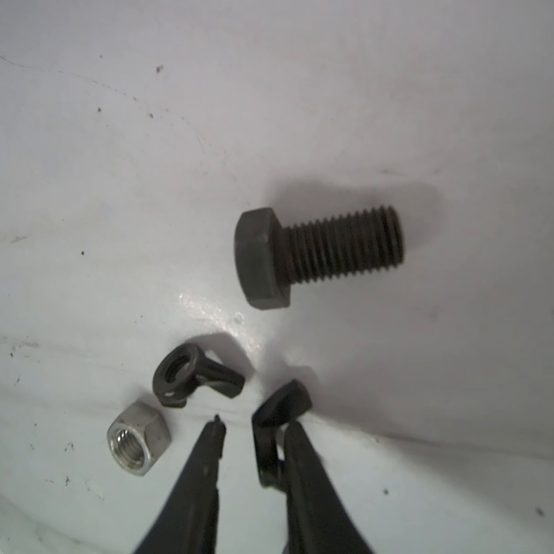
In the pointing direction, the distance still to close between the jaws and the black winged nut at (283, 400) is 0.3 inches.
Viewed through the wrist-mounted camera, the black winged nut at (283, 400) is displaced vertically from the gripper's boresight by 0.2 inches up.
